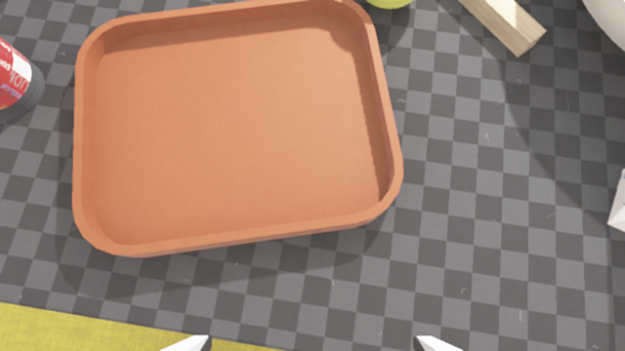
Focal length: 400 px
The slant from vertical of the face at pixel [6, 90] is 0°.
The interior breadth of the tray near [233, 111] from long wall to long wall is 15.8 cm.
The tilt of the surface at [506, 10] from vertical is 90°.
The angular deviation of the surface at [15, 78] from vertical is 0°.
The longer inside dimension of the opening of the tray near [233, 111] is 19.6 cm.
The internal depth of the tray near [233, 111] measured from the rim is 1.6 cm.
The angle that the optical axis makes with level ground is 74°.
